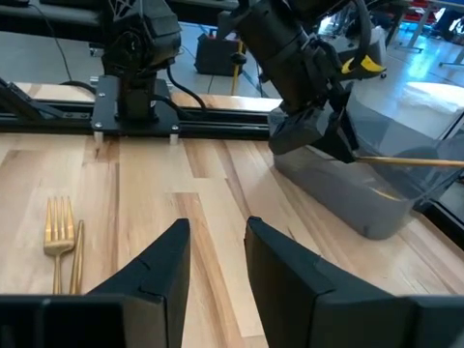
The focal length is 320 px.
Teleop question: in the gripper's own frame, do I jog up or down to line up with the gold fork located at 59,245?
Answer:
Down
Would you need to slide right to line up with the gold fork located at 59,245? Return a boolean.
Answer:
False
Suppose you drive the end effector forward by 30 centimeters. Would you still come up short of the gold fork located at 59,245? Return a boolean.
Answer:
False
